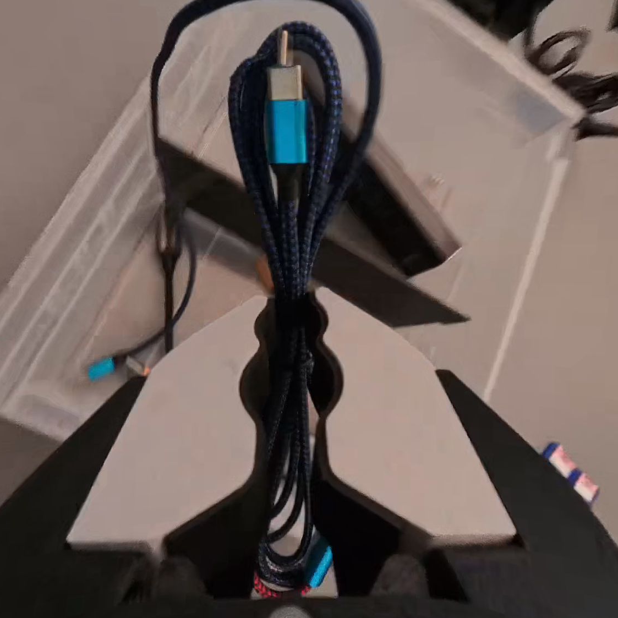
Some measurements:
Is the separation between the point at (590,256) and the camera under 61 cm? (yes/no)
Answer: yes
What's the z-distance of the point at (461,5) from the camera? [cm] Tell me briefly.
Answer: Around 40.0 cm.
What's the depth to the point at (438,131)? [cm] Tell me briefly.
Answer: Around 32.5 cm.
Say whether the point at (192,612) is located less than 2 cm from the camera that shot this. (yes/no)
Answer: no
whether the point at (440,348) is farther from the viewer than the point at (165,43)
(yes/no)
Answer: yes
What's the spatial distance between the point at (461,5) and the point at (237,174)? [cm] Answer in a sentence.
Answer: I'd say 26.6 cm.
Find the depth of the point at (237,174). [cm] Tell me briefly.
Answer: Roughly 30.8 cm.
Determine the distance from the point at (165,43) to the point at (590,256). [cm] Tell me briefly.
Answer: About 43.1 cm apart.
